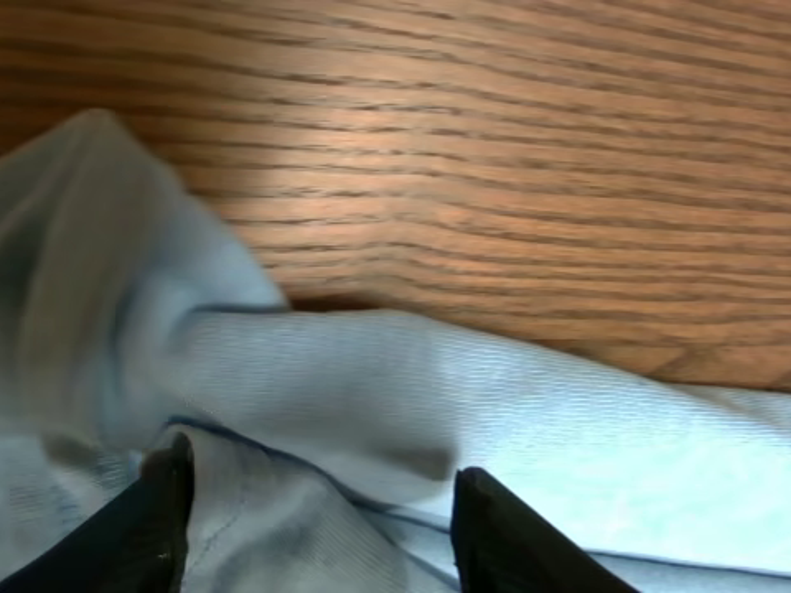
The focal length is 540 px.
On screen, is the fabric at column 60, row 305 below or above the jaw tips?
above

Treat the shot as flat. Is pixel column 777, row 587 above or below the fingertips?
below

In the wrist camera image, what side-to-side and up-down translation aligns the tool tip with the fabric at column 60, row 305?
45mm left and 31mm up

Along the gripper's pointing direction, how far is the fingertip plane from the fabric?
11mm

